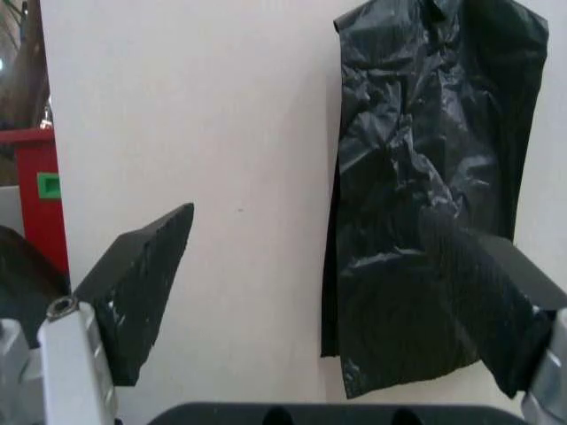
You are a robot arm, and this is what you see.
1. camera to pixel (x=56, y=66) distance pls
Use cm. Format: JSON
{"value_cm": 42.1}
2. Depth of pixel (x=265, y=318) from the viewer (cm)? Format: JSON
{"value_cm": 50.0}
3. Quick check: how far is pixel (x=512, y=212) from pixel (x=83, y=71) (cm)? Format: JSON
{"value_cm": 69.8}
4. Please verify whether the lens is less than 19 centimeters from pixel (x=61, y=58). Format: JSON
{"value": false}
